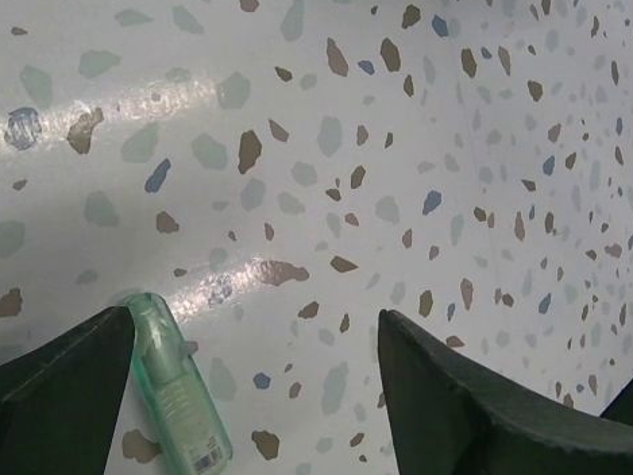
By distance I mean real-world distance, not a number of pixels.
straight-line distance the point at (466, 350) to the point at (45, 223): 26.2 cm
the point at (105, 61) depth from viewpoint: 20.2 cm
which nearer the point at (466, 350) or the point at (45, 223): The point at (45, 223)
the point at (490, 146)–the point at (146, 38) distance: 23.7 cm
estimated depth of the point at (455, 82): 33.4 cm
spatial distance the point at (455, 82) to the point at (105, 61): 21.7 cm
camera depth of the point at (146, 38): 21.2 cm
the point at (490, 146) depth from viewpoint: 35.8 cm
